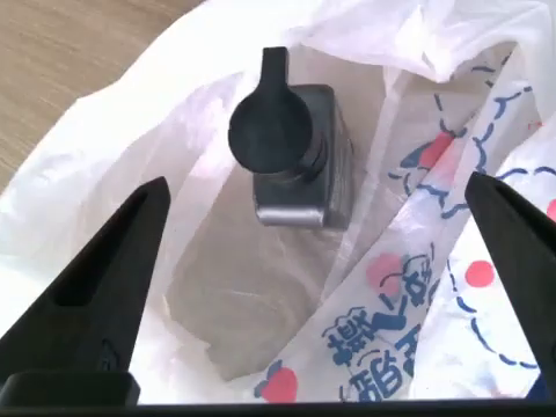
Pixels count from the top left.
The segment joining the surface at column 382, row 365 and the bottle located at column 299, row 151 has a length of 15.6 cm.
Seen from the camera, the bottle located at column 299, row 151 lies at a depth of 11.8 cm.
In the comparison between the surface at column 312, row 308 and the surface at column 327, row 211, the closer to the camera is the surface at column 327, row 211.
